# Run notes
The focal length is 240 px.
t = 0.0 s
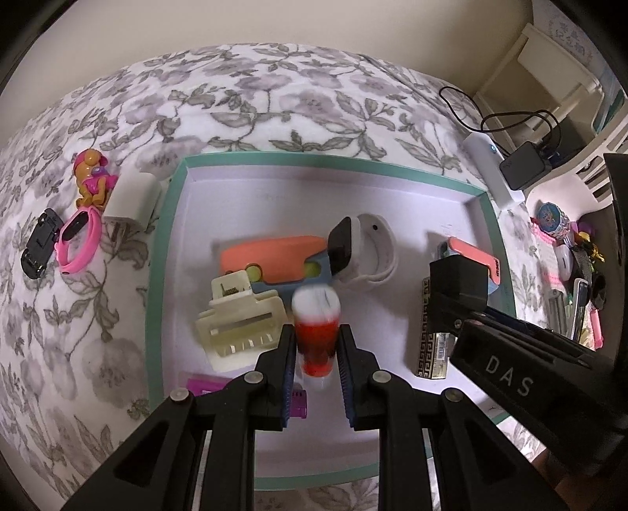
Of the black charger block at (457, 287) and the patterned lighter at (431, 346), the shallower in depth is the black charger block.
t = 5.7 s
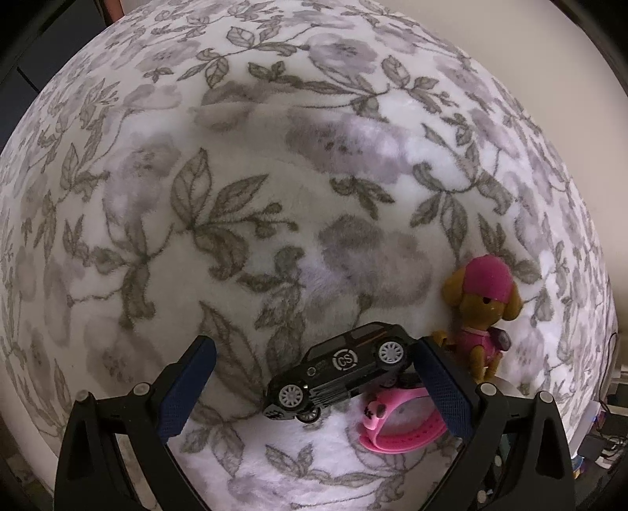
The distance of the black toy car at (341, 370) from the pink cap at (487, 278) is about 0.087 m.
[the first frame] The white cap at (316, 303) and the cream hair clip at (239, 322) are 0.050 m apart.
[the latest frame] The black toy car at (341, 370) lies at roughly 0.091 m from the camera.
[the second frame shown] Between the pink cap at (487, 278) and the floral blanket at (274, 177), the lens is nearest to the pink cap.
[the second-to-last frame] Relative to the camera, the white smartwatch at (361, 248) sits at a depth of 0.149 m.
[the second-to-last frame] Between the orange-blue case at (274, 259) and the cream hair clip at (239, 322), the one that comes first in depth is the cream hair clip.
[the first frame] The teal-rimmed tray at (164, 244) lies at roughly 0.144 m from the camera.
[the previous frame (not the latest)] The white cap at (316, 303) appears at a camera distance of 0.103 m.
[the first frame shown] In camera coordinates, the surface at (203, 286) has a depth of 0.159 m.
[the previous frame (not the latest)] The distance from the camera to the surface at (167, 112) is 0.197 m.
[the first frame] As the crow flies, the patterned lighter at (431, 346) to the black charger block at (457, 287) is 0.053 m.
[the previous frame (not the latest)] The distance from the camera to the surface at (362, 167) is 0.185 m.
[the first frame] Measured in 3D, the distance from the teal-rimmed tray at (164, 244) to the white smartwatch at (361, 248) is 0.132 m.
